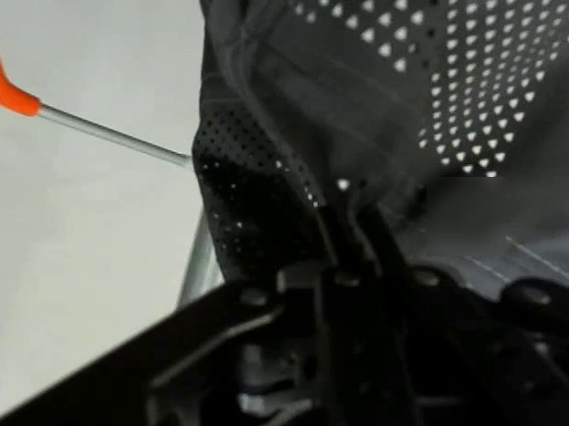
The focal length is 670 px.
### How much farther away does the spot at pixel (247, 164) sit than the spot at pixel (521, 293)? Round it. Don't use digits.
Four centimetres

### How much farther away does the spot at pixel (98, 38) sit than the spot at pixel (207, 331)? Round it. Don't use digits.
Seventy centimetres

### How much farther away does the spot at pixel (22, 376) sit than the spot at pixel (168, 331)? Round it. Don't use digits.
Sixty-one centimetres

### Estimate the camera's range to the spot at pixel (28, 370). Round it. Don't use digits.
Seventy-three centimetres

